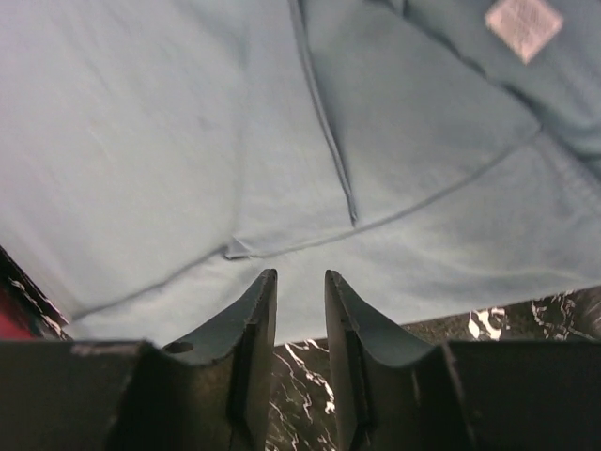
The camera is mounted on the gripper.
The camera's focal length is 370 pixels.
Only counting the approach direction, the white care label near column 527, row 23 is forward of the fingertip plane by 77 mm.
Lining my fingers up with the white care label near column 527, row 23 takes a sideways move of 93 mm right.
